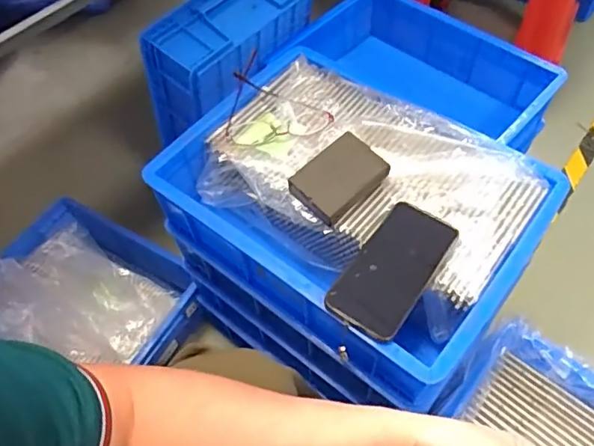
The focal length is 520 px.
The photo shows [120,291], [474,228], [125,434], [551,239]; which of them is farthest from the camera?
[551,239]

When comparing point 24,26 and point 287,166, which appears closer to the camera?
point 287,166

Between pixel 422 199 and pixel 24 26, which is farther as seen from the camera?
pixel 24 26

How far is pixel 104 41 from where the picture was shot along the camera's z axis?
4.303 ft

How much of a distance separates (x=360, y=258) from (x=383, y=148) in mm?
177

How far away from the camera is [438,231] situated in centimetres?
56.4

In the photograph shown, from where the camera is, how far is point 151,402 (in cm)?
34.4

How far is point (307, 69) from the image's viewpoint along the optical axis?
28.00 inches

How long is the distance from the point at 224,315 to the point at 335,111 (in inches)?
15.30

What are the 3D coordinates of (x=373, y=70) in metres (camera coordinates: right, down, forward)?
(0.151, -0.300, 1.025)

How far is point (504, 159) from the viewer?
1.931 ft

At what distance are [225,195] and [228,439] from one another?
0.365 metres

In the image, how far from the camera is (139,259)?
96.3cm

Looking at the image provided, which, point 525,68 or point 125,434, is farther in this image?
point 525,68

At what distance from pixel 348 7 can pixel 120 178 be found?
0.639 m

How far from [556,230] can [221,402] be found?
0.906 meters

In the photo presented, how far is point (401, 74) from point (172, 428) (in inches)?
33.64

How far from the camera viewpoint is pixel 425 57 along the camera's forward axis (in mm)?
996

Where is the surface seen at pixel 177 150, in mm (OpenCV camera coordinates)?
(-148, -90, 644)

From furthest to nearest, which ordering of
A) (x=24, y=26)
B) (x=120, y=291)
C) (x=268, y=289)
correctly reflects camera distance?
(x=24, y=26), (x=120, y=291), (x=268, y=289)

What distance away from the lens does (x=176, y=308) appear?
2.763 feet

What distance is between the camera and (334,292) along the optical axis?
0.515 meters

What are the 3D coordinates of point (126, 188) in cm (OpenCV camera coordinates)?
(-40.1, -8.0, 122.6)
